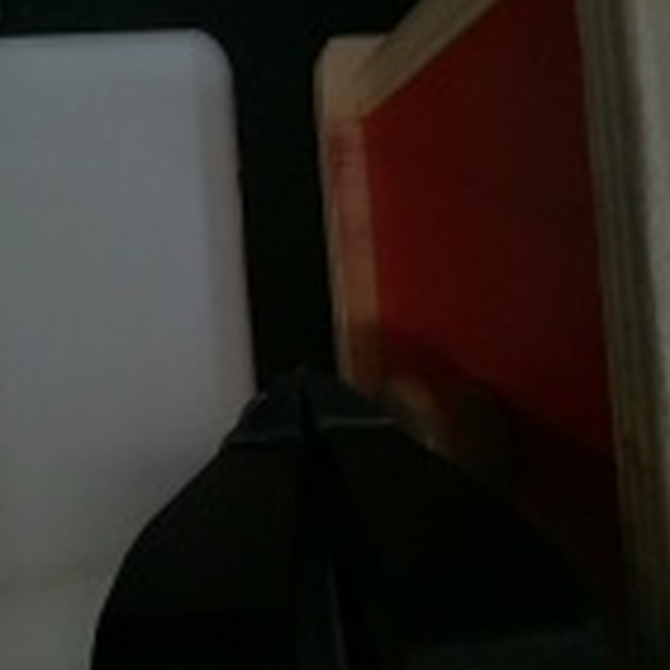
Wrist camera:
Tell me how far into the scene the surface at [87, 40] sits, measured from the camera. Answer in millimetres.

177 mm

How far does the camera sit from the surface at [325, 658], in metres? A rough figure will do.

0.19 m

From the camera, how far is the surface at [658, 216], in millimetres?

89 mm

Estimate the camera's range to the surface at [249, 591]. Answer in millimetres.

77 mm

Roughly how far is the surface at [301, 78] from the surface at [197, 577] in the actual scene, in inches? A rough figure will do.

5 in

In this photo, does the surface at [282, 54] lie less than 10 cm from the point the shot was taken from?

no

